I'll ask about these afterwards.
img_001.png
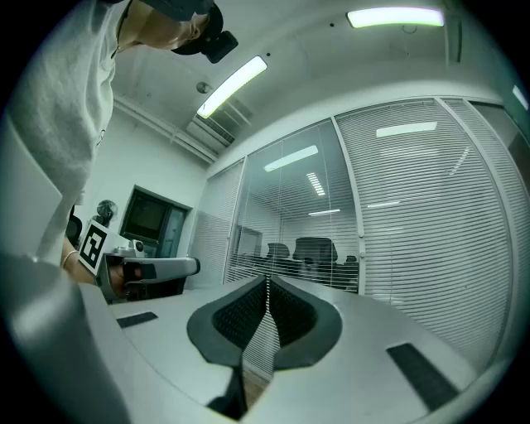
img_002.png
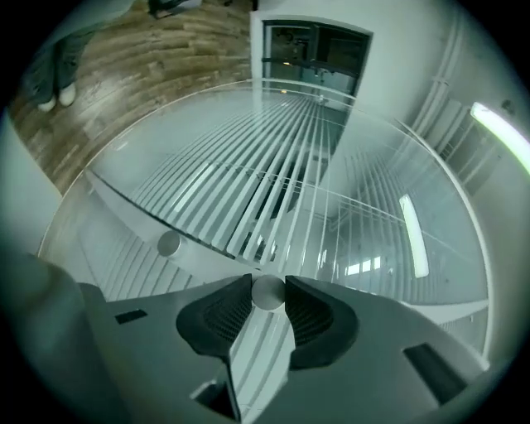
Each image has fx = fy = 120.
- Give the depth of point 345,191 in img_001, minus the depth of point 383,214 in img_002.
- 49.7 centimeters
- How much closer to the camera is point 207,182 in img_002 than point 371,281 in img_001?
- 23.2 centimeters
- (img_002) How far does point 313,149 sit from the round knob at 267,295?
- around 33.1 centimeters
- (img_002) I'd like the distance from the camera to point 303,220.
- around 18.4 centimeters
